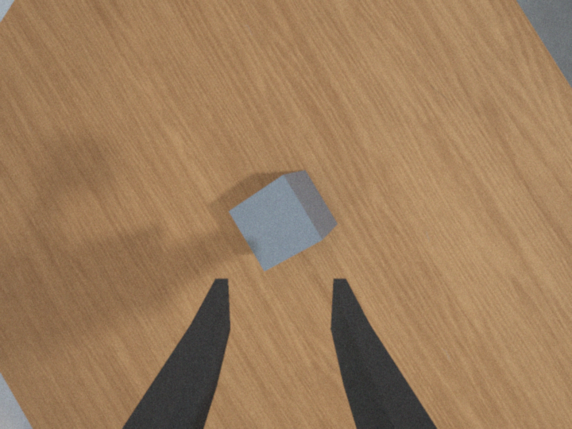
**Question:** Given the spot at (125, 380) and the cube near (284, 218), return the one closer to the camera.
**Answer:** Between the spot at (125, 380) and the cube near (284, 218), the one that comes first in depth is the cube near (284, 218).

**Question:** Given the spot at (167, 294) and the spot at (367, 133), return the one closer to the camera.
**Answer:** Between the spot at (167, 294) and the spot at (367, 133), the one that comes first in depth is the spot at (367, 133).

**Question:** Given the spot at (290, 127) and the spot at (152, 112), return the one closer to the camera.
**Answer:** Between the spot at (290, 127) and the spot at (152, 112), the one that comes first in depth is the spot at (290, 127).

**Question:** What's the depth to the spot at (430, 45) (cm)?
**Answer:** From the lens, the spot at (430, 45) is about 21.3 cm away.

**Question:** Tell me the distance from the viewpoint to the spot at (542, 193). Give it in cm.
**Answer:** From the lens, the spot at (542, 193) is about 20.7 cm away.

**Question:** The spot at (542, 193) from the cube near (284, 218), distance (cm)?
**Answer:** Taking depth into account, the spot at (542, 193) and the cube near (284, 218) are 16.0 cm apart.

